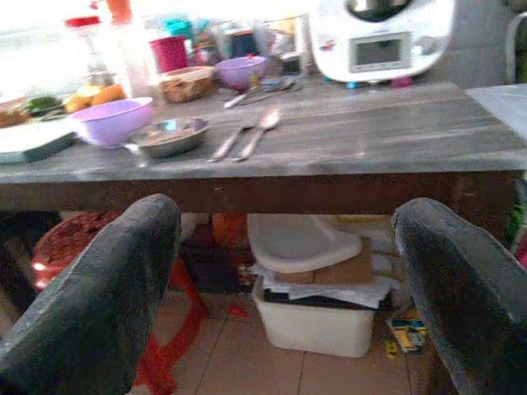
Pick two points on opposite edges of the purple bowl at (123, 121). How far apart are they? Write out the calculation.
Actual span ≈ 14.0 cm
Edges: (77, 133), (151, 115)
Span in pixels = √((151 − 77)² + (133 − 115)²) = 76 px
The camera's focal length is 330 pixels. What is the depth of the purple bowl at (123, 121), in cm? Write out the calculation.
Depth = focal length × actual span ÷ span in pixels = 330 × 14.0 ÷ 76 = 60.8 cm
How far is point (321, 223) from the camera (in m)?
0.986
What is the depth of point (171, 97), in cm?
86.2
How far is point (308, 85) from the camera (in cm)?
83.1
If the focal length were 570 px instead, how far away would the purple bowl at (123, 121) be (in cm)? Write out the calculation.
Depth = focal length × actual span ÷ span in pixels = 570 × 14.0 ÷ 76 = 105.0 cm
